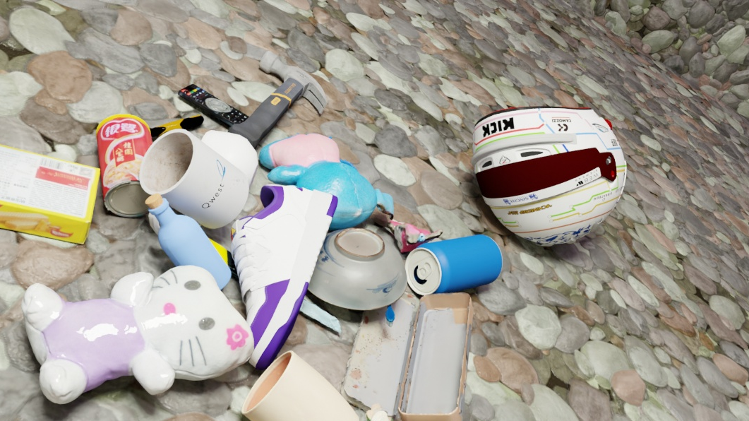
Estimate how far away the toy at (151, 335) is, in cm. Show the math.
Opposite edges: (31, 348), (247, 322)
Real size: about 21.6 cm
Size in the image = sqrt((247 - 31)^2 + (348 - 322)^2) = 218 px
Focal length: about 650 px
Distance = focal length * real size / size in the image = 650 * 21.6 / 218 = 64.4 cm
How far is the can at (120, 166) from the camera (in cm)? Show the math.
Opposite edges: (125, 114), (125, 217)
Real size: about 12.8 cm
Size in the image = 217 - 114 = 103 px
Distance = focal length * real size / size in the image = 650 * 12.8 / 103 = 80.8 cm
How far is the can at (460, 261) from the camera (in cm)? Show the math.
Opposite edges: (405, 273), (502, 257)
Real size: about 14.7 cm
Size in the image = sqrt((502 - 405)^2 + (273 - 257)^2) = 98 px
Distance = focal length * real size / size in the image = 650 * 14.7 / 98 = 97.5 cm
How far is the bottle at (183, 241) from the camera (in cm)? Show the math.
Opposite edges: (145, 203), (229, 282)
Real size: about 12.9 cm
Size in the image = sqrt((229 - 145)^2 + (282 - 203)^2) = 115 px
Distance = focal length * real size / size in the image = 650 * 12.9 / 115 = 72.9 cm
